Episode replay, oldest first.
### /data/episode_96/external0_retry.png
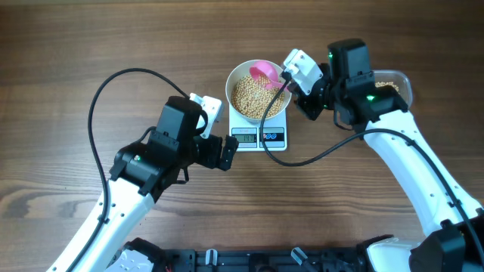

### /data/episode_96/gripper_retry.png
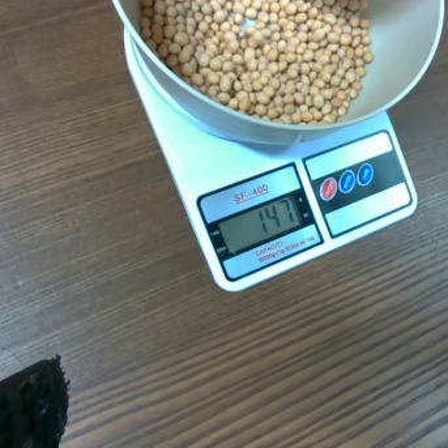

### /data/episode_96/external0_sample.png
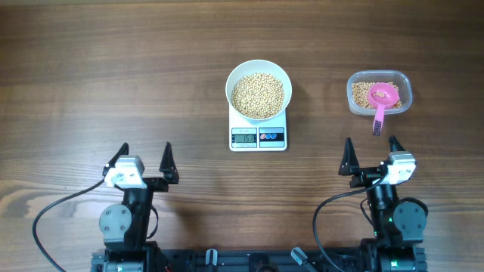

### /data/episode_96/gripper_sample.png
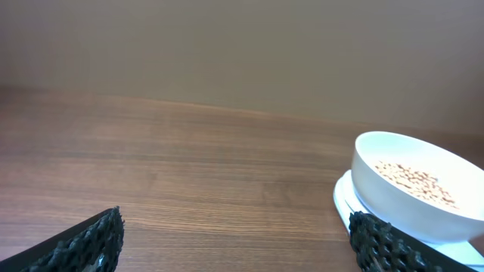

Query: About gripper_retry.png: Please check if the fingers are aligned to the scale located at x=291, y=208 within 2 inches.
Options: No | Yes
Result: Yes
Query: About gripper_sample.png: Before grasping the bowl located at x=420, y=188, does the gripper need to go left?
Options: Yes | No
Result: No
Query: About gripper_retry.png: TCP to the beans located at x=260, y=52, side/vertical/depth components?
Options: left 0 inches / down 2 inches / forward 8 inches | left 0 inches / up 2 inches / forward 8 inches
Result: left 0 inches / up 2 inches / forward 8 inches
